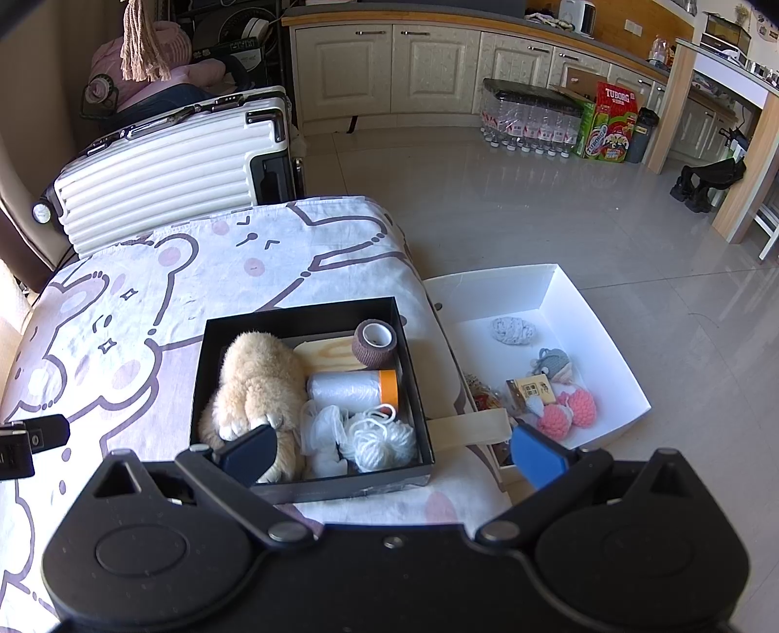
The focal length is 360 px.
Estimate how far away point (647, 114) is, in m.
1.133
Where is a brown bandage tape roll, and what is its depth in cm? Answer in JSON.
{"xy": [374, 341], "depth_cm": 37.2}
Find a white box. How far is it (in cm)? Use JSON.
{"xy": [539, 293], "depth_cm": 65.2}
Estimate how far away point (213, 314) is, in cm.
43.3
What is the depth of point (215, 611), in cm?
3.5
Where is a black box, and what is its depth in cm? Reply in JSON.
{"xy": [296, 326], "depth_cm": 37.1}
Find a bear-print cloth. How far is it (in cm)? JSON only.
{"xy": [109, 350], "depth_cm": 39.0}
